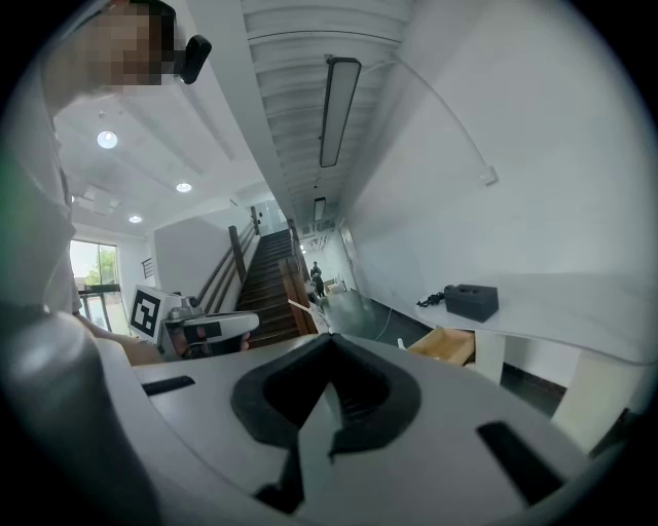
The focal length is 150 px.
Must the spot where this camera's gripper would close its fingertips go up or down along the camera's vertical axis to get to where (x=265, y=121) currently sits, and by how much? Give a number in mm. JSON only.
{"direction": "up", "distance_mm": 1272}

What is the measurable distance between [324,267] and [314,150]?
412.5cm

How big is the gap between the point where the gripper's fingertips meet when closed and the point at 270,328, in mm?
2265

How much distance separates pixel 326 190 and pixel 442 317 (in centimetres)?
304.9

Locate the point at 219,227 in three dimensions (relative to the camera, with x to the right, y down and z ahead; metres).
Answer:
(-2.410, -0.716, 2.880)

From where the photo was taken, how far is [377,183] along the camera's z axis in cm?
181.0

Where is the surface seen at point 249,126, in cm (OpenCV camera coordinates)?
(-67.3, -110.1, 94.5)

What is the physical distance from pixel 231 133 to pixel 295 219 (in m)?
2.854

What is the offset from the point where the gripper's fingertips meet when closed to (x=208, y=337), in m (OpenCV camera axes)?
(-0.144, 0.041, 0.042)

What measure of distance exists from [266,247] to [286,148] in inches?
129.33

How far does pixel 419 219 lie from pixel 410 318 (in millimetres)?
1402

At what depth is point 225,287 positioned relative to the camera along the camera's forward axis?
2427 mm

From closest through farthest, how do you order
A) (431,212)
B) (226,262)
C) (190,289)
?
(431,212) → (190,289) → (226,262)

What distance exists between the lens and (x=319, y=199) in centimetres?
265.9

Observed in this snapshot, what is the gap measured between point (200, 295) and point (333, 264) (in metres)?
4.232

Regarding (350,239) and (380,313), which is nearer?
(380,313)

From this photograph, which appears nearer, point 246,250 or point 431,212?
point 431,212

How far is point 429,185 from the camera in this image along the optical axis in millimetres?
1069

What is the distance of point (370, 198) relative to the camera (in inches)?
83.83

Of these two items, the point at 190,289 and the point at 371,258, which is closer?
the point at 190,289

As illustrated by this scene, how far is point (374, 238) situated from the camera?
8.000 ft

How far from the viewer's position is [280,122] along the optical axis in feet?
3.945

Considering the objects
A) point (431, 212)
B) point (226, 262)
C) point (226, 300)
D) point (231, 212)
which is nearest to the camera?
point (431, 212)

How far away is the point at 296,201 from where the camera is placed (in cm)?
315.1

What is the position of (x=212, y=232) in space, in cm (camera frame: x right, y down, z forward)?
(-230.3, -54.3, 254.4)

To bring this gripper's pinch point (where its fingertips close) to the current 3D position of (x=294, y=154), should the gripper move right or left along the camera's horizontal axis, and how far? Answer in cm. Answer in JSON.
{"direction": "left", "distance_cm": 47.0}

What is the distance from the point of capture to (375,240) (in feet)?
7.943
